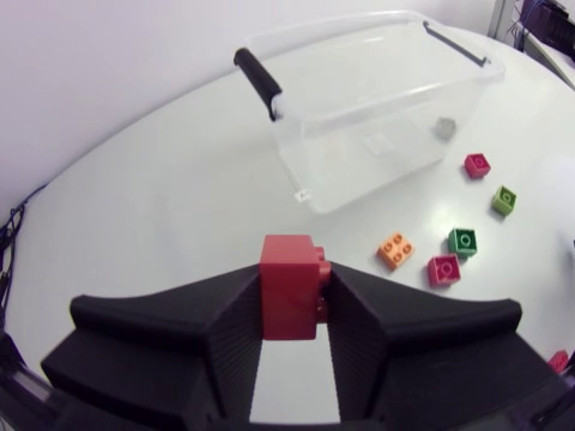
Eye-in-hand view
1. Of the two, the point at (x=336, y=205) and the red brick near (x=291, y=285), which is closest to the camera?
The red brick near (x=291, y=285)
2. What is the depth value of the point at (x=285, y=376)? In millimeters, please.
250 millimeters
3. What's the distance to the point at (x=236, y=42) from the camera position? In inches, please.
19.8 inches
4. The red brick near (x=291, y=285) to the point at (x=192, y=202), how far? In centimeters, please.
31.8 centimeters
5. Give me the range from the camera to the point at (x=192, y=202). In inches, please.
14.7 inches
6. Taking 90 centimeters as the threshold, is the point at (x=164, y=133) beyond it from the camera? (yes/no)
No
